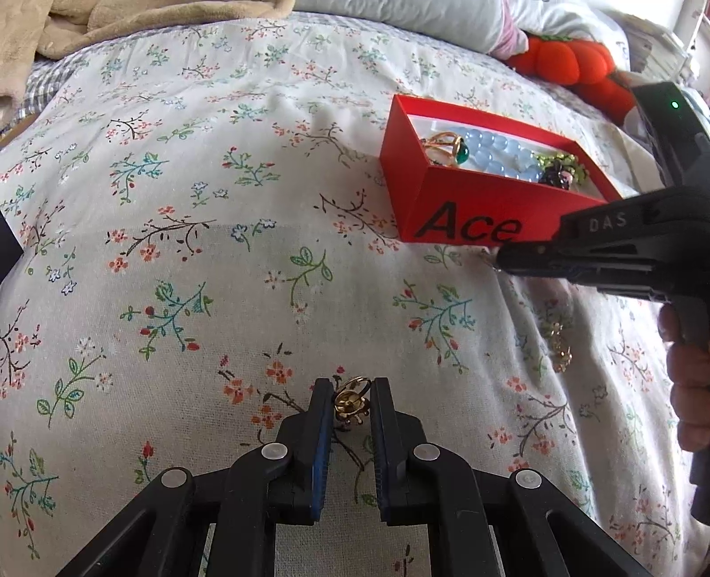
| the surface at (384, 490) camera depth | 2.7 in |
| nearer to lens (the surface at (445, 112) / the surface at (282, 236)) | The surface at (282, 236) |
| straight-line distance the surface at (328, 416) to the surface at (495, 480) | 2.1 in |
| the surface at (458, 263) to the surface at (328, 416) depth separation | 3.7 in |
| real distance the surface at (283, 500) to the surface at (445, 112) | 9.6 in |
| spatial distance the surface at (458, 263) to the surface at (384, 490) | 5.9 in |
